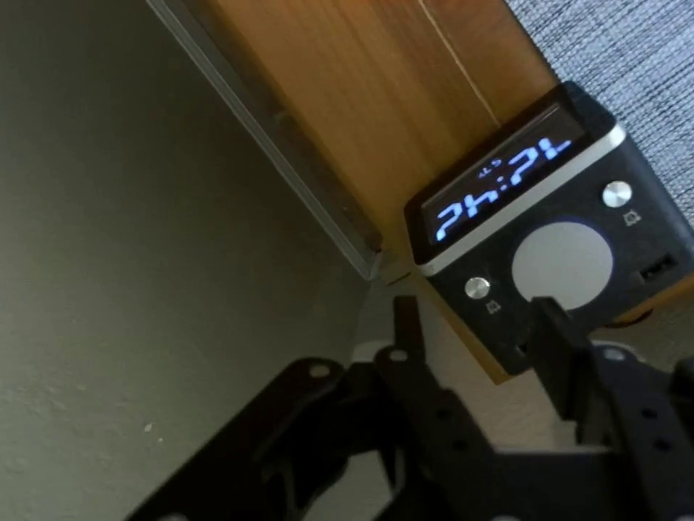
Of the two, the surface at (221, 261) and the clock near (549, 218), which is closest to the camera? clock near (549, 218)
What's the camera's distance to the surface at (49, 422)? Give it in meters. 0.353
Tell which is farther away: the surface at (237, 341) or the surface at (601, 315). surface at (237, 341)
Depth estimate for the surface at (494, 498), please. Give it in meters. 0.073
Let me know the depth of the surface at (489, 109). Give it in meters. 0.256
